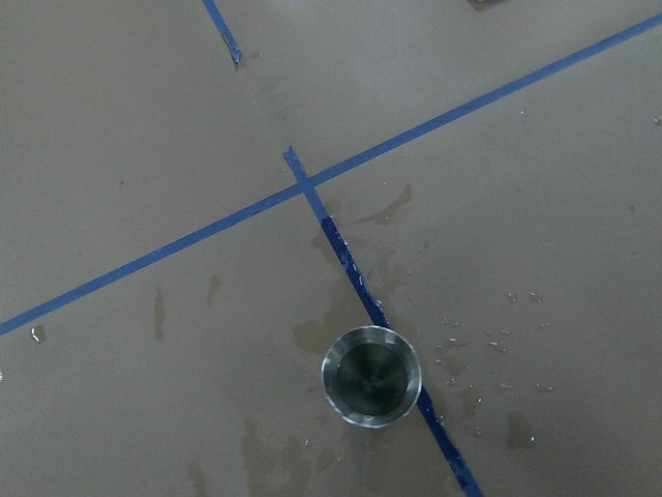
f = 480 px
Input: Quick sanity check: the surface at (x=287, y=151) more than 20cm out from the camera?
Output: yes
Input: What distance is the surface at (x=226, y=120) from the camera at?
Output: about 43.8cm
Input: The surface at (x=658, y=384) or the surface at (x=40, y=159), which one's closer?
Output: the surface at (x=658, y=384)
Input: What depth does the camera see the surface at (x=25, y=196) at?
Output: about 43.1cm
